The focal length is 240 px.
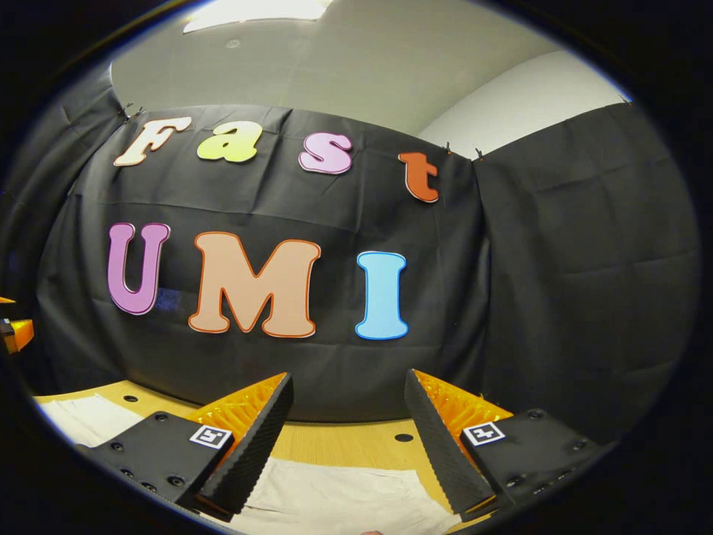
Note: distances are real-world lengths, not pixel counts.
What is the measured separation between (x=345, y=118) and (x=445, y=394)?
1041 millimetres

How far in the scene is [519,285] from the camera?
712mm

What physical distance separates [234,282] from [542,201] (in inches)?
41.63

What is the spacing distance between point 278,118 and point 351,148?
12.32 inches

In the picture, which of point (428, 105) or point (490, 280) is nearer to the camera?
point (490, 280)

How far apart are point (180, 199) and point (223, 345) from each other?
19.50 inches

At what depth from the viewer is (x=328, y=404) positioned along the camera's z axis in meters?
0.579

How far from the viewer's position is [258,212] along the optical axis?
603mm

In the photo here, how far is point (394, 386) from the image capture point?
0.634 m

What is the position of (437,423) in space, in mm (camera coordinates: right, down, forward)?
(37, 79, 81)

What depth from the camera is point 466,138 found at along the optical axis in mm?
1210

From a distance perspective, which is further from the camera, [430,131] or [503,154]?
[430,131]

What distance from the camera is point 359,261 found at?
665 mm

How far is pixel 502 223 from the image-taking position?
80.9 cm

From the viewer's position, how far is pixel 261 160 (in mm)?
638

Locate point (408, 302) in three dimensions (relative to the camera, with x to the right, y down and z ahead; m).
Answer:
(0.156, 0.118, 0.697)

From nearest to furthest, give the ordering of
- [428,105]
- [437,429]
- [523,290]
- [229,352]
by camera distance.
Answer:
[437,429]
[229,352]
[523,290]
[428,105]
